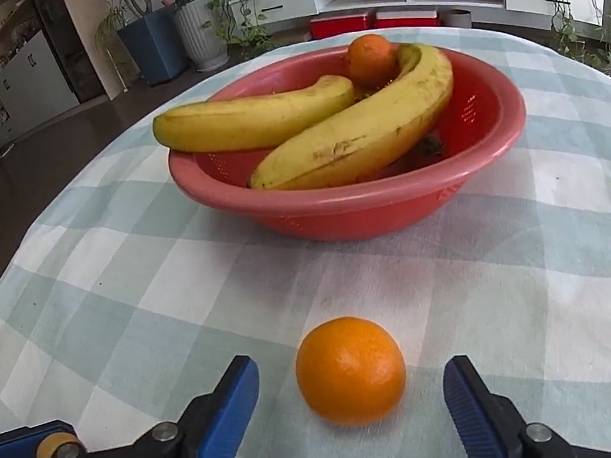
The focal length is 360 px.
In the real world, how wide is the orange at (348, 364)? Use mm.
approximately 37 mm
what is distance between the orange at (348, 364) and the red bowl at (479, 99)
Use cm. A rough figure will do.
approximately 17 cm
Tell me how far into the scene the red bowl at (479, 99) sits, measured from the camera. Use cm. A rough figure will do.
approximately 19 cm
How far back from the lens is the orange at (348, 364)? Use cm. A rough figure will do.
approximately 11 cm
